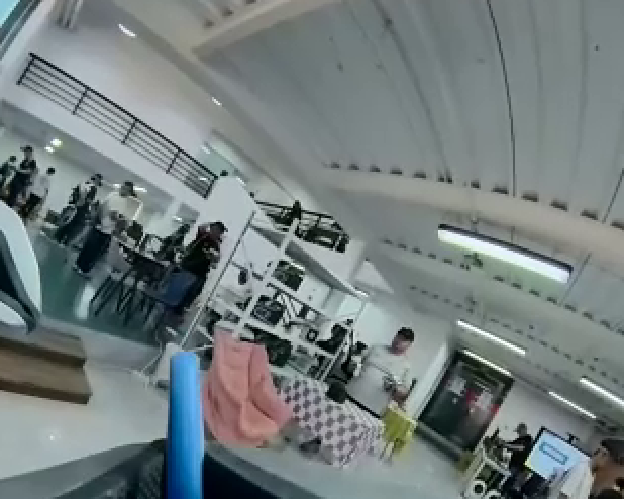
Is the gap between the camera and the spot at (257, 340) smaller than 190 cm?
no
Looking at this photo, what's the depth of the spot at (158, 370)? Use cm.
259.4
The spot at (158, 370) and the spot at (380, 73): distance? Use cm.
319.1
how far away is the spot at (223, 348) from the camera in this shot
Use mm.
2362
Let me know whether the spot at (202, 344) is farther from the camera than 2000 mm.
yes
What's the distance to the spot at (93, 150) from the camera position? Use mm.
6483
